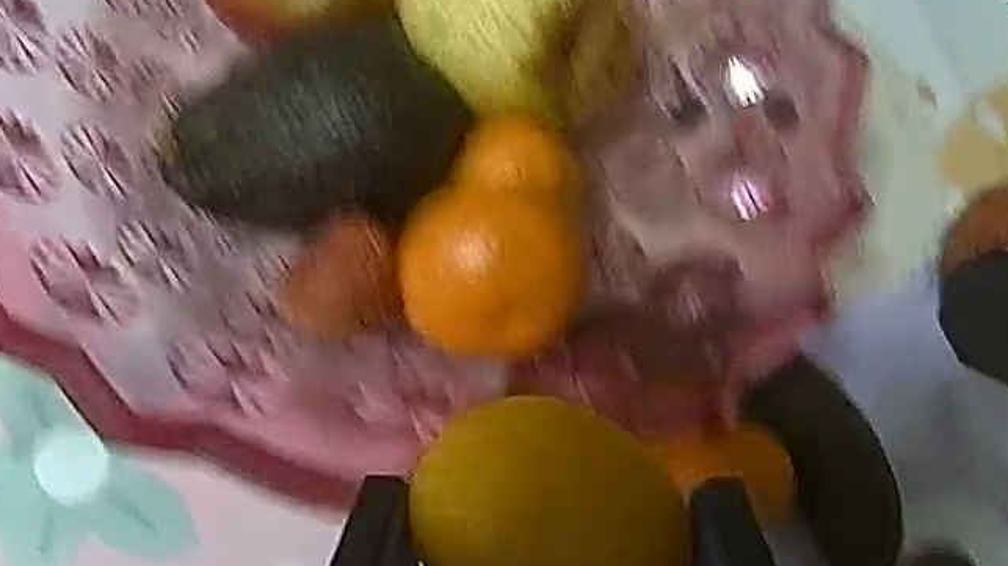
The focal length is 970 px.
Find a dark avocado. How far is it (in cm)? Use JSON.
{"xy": [309, 137], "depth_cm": 24.0}
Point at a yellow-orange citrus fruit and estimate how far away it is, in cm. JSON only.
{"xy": [552, 524], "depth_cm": 10.7}
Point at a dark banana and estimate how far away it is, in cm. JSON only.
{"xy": [834, 482], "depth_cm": 27.2}
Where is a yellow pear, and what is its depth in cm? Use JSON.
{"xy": [513, 11], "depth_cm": 25.3}
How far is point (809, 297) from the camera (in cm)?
23.8
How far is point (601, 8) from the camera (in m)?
0.269
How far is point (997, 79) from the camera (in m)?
0.409
